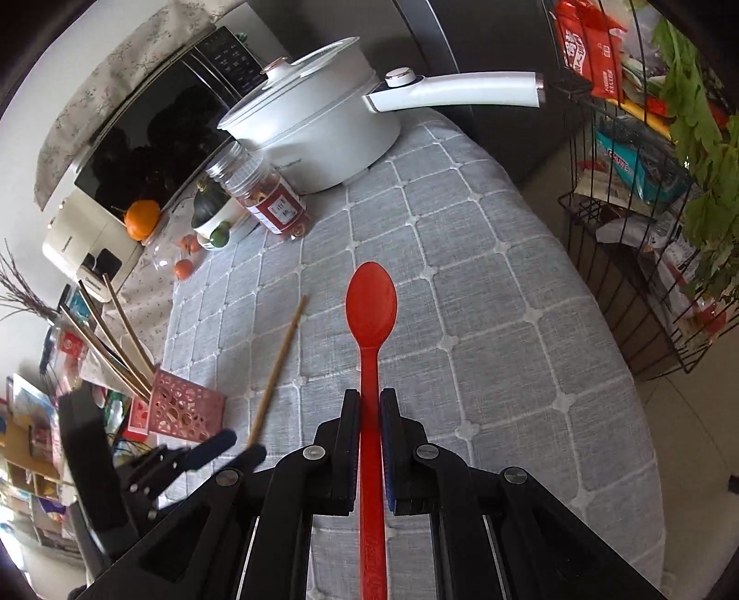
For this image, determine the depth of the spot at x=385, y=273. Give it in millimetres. Its depth is about 146 mm.
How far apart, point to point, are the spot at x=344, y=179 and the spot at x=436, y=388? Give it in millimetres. About 294 mm, straight-line.
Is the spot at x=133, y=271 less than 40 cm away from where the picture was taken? No
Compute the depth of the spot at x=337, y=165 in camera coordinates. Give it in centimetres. The depth is 32.5 cm.
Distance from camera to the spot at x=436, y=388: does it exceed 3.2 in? Yes
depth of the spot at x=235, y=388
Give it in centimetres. Maybe 30.0 cm.
